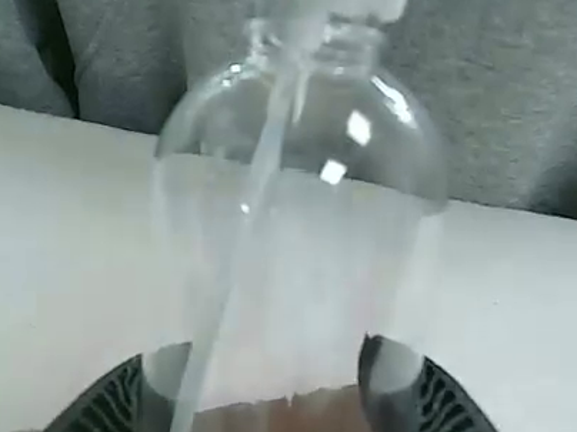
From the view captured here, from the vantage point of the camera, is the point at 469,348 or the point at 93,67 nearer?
the point at 469,348

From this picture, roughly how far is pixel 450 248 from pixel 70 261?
0.190 metres

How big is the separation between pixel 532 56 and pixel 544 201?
84 mm

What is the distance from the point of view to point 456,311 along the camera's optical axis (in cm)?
29.5

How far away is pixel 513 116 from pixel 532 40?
0.036m

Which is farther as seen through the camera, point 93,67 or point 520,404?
point 93,67

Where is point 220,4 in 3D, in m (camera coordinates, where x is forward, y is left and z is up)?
(0.326, 0.033, 0.104)

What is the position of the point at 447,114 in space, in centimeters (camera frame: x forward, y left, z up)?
(31.3, -7.6, 4.8)

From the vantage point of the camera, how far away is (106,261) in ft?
1.048

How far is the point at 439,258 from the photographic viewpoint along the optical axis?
0.318 meters

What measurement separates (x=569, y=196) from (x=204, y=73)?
0.202m

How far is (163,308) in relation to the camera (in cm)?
29.1

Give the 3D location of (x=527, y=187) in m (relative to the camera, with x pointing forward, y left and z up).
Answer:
(0.325, -0.120, 0.014)

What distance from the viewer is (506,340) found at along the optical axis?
284mm

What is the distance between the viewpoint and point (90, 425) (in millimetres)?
97

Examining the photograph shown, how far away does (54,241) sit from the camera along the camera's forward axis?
0.330m

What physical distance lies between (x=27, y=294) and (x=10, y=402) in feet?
0.195

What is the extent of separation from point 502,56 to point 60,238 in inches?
9.05

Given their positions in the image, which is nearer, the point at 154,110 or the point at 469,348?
the point at 469,348

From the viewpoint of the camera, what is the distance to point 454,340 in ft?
0.929

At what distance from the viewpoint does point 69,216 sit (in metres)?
0.345
